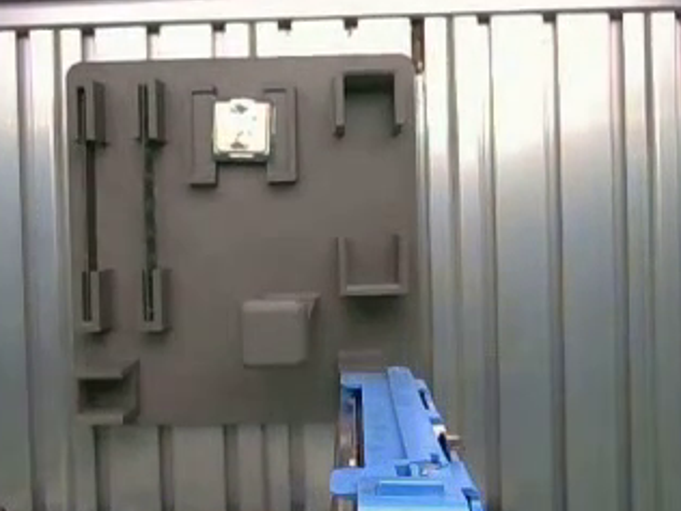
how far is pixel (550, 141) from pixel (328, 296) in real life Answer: About 163 mm.
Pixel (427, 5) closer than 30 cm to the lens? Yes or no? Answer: No.
